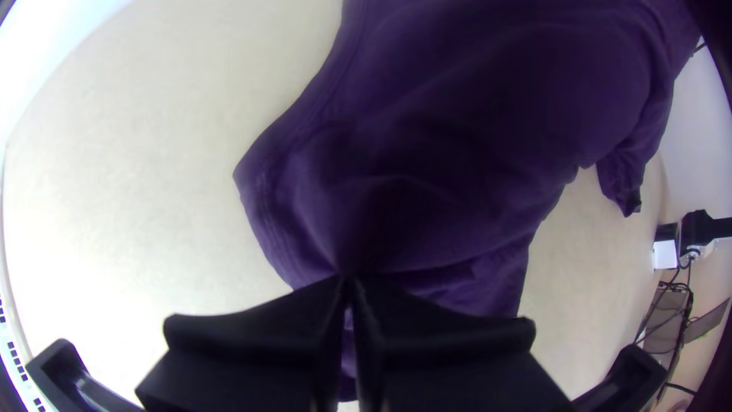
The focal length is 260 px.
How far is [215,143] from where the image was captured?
15.0cm

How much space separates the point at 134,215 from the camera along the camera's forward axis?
137mm

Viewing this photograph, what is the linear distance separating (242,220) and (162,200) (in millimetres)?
61

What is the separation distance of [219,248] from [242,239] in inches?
0.62

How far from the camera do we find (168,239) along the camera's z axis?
5.47 inches

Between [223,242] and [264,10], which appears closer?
[223,242]

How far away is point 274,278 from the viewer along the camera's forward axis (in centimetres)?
14.4

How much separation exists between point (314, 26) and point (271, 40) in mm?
36

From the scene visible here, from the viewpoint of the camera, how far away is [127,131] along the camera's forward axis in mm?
143

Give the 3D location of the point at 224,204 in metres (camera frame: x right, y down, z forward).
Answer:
(-0.074, -0.004, 0.146)

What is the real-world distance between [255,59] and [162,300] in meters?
0.180

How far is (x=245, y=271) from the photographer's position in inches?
5.63

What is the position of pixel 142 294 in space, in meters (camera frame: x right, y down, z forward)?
(-0.139, 0.057, 0.132)

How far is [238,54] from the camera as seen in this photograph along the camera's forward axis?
0.159 metres

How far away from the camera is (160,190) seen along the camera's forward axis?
142 mm

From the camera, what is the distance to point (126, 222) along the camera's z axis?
136 millimetres

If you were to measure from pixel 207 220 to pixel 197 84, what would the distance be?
0.101 meters

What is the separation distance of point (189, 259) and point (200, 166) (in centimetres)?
5.9

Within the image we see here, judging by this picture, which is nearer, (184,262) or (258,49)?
(184,262)

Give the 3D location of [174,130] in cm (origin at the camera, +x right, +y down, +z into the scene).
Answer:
(-12.0, -5.6, 14.7)

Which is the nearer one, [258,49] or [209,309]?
[209,309]
